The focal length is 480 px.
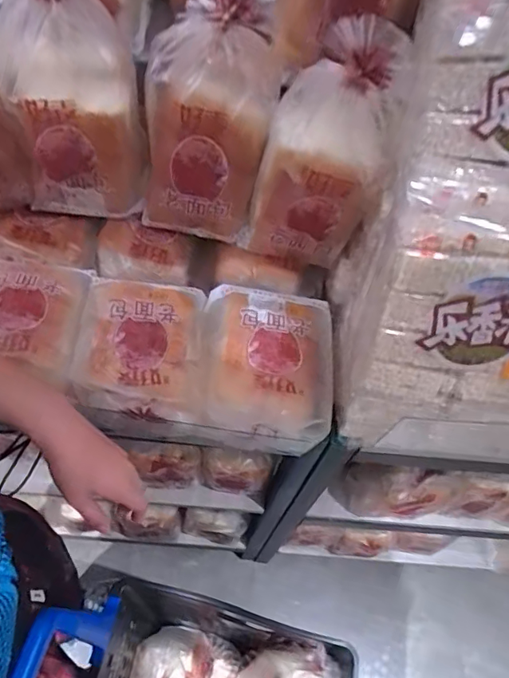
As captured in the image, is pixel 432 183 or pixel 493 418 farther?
pixel 493 418

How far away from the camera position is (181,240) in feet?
2.31

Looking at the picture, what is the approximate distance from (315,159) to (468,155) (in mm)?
150

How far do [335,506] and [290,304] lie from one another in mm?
481

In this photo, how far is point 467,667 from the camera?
117.6cm

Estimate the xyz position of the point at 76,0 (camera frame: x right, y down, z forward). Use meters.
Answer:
(-0.176, -0.309, 0.542)

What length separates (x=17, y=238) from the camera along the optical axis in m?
0.65

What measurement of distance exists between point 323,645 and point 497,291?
2.227 feet

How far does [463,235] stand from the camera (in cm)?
47.8

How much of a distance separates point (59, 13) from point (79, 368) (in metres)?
0.34

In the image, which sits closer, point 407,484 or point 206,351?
point 206,351

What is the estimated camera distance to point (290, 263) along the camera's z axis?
2.266 feet

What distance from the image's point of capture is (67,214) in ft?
2.24

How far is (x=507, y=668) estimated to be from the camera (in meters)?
1.18

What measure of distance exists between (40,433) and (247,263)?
14.51 inches

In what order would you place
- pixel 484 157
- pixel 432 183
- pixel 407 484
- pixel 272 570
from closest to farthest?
pixel 432 183 → pixel 484 157 → pixel 407 484 → pixel 272 570

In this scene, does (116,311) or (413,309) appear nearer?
(413,309)

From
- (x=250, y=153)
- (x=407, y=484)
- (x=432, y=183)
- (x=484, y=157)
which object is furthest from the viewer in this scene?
(x=407, y=484)

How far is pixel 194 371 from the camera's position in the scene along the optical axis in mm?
583

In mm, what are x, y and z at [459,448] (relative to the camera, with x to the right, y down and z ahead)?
(275, 159, 653)

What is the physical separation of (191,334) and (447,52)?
369mm

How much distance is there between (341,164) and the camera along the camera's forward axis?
0.58m

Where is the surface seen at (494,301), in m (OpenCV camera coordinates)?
(0.227, -0.023, 0.498)
